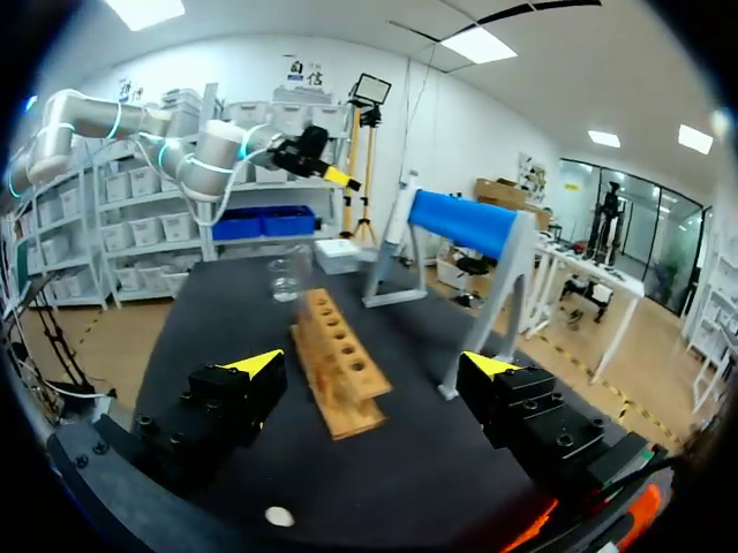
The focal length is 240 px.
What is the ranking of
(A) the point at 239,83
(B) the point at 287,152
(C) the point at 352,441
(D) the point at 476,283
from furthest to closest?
(D) the point at 476,283 > (A) the point at 239,83 > (B) the point at 287,152 > (C) the point at 352,441

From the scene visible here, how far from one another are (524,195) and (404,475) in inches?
167.92

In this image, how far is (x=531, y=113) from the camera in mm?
2879

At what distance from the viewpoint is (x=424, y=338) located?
453 millimetres

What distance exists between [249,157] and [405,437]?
59.5cm

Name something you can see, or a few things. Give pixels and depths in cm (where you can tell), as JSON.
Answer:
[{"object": "stopper", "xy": [279, 519]}, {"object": "rack", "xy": [339, 363], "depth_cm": 26.7}]

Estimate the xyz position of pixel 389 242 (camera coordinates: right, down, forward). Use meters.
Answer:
(0.028, -0.050, 0.457)

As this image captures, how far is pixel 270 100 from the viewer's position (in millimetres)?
1769

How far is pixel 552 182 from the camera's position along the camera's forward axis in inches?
164.03

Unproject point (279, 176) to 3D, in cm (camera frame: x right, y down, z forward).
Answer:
(-70.0, -68.4, 162.1)

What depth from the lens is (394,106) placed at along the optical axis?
2305 mm

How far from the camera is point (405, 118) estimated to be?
241.1 centimetres

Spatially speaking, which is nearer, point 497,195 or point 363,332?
point 363,332

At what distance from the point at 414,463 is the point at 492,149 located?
13.129 feet

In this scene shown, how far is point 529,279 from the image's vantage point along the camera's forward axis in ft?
0.969

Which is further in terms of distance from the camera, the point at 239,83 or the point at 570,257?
the point at 239,83

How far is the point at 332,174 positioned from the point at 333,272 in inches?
13.74

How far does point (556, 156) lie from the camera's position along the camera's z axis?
3978mm
